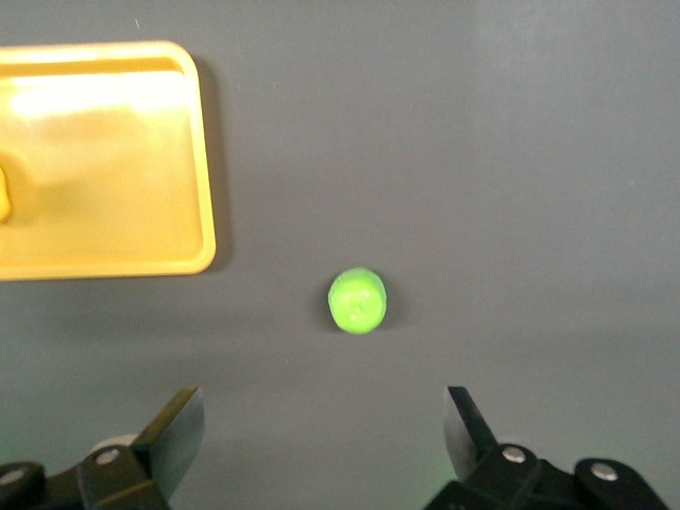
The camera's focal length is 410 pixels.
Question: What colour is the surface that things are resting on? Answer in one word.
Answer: Grey

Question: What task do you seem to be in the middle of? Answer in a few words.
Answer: Picking up a round object

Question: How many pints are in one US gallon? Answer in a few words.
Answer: 8 pints

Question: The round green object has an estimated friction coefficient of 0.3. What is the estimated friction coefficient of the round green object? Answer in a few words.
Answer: 0.3

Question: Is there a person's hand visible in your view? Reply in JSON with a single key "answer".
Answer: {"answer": "no"}

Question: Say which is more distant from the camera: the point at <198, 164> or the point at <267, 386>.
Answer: The point at <267, 386>

